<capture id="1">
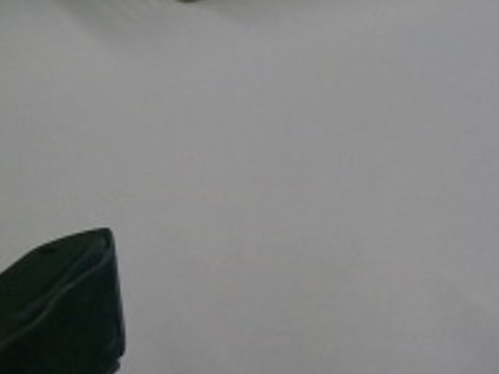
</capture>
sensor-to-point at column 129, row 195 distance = 8.4 inches
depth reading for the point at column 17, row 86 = 10.5 inches
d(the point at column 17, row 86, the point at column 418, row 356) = 8.3 inches
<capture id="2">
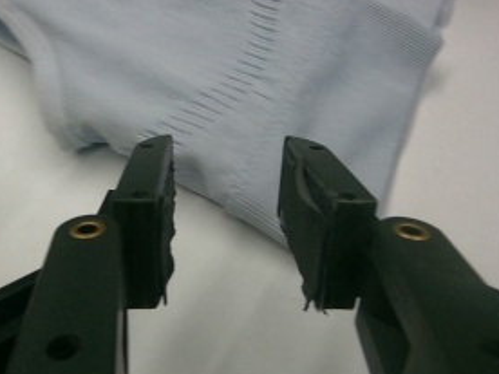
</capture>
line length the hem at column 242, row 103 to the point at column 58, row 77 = 3.4 inches
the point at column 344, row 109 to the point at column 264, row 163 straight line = 2.2 inches
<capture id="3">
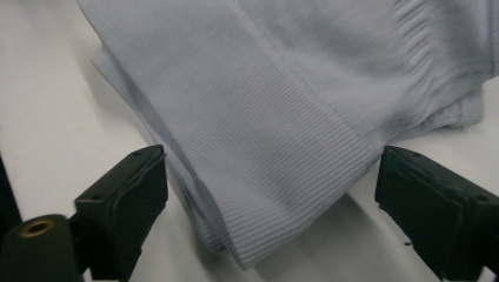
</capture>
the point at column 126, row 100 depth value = 5.3 inches
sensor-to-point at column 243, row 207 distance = 3.0 inches
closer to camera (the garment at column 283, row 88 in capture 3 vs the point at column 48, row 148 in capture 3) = The garment at column 283, row 88 in capture 3
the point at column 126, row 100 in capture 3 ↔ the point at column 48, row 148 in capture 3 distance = 1.7 inches
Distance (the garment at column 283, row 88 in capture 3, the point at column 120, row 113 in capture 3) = 3.5 inches
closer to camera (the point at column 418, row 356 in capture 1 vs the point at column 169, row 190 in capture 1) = The point at column 418, row 356 in capture 1
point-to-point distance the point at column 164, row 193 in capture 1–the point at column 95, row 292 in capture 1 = 5.2 inches
